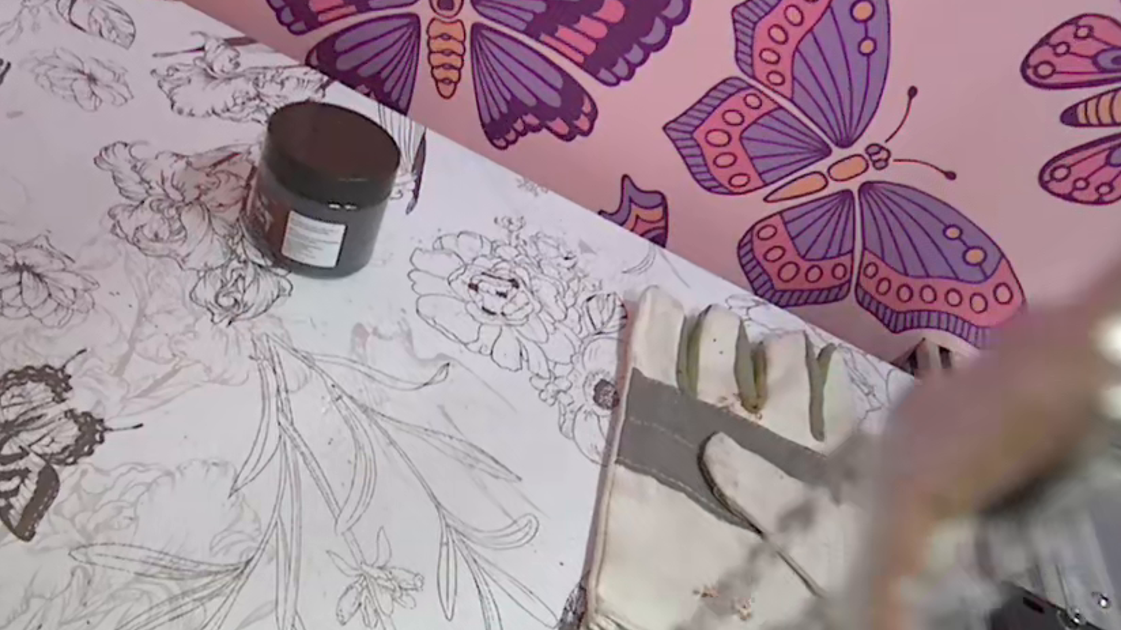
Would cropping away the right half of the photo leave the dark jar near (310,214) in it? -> yes
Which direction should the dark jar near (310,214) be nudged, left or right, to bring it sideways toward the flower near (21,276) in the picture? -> left
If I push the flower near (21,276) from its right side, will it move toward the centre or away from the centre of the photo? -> away from the centre
